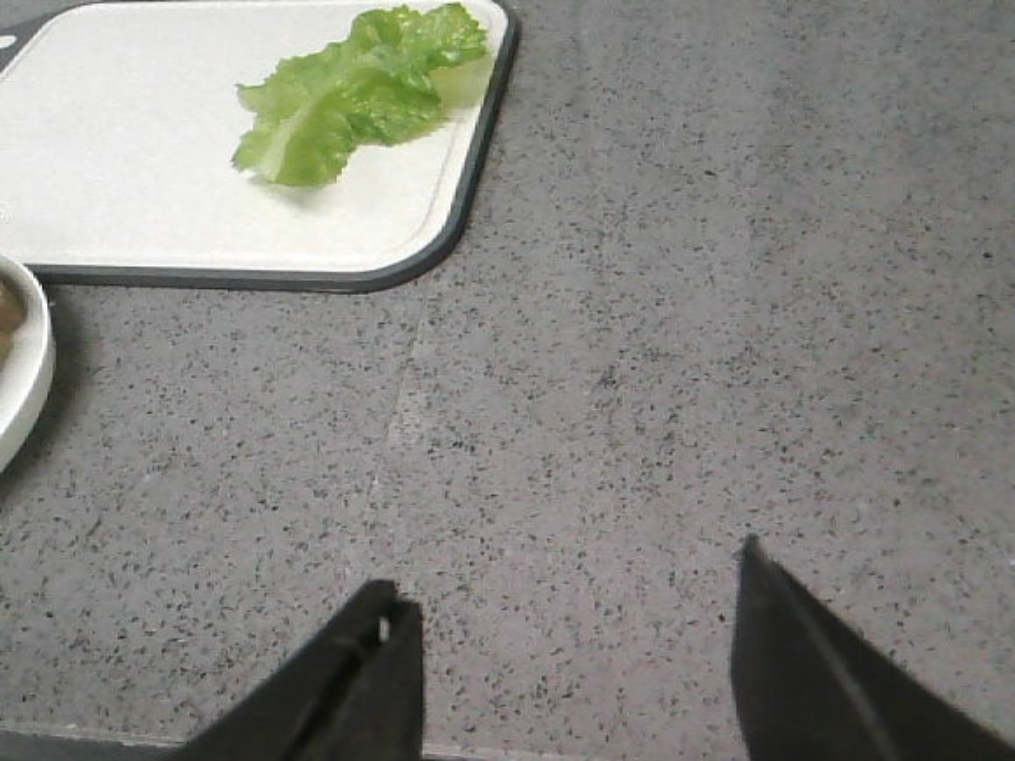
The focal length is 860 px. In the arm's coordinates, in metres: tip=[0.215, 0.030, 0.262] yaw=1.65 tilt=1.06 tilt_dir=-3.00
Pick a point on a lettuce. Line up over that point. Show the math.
Lettuce: pixel (340, 97)
Where the gripper would land: below the image
Gap right in the image ≈ -0.127 m
Gap up in the image ≈ 0.352 m
Image right, in the arm's axes = (cos(yaw), sin(yaw)) = (cos(1.65), sin(1.65)) = (-0.079, 0.997)
Image up, in the arm's axes = (-sin(yaw), cos(yaw)) = (-0.997, -0.079)
Move = gap right × image right + gap up × image up = -0.127 × (-0.079, 0.997) + 0.352 × (-0.997, -0.079) = (-0.341, -0.154) m
Goal = tip + move = (0.215, 0.030) + (-0.341, -0.154) = (-0.126, -0.124) m
Distance to move = √((-0.341)² + (-0.154)²) = 0.374 m
Already lined up (within 0.02 m)? 0.374 ≥ 0.02, so no
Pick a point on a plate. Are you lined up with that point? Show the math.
Plate: pixel (28, 367)
Where the gripper would land: below the image
Gap right in the image ≈ -0.239 m
Gap up in the image ≈ 0.191 m
Image right, in the arm's axes = (cos(yaw), sin(yaw)) = (cos(1.65), sin(1.65)) = (-0.079, 0.997)
Image up, in the arm's axes = (-sin(yaw), cos(yaw)) = (-0.997, -0.079)
Move = gap right × image right + gap up × image up = -0.239 × (-0.079, 0.997) + 0.191 × (-0.997, -0.079) = (-0.172, -0.253) m
Goal = tip + move = (0.215, 0.030) + (-0.172, -0.253) = (0.043, -0.223) m
Distance to move = √((-0.172)² + (-0.253)²) = 0.306 m
Lined up (within 0.02 m)? 0.306 ≥ 0.02, so no
